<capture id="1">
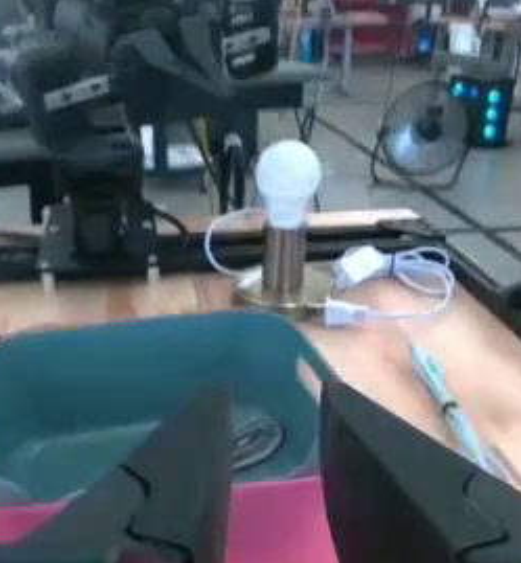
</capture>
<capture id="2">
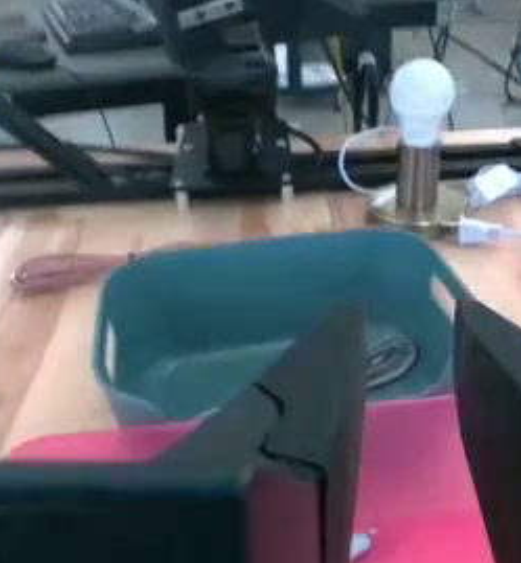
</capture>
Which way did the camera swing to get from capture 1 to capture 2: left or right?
Left.
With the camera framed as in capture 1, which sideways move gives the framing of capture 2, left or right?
Left.
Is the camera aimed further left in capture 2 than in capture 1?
Yes.
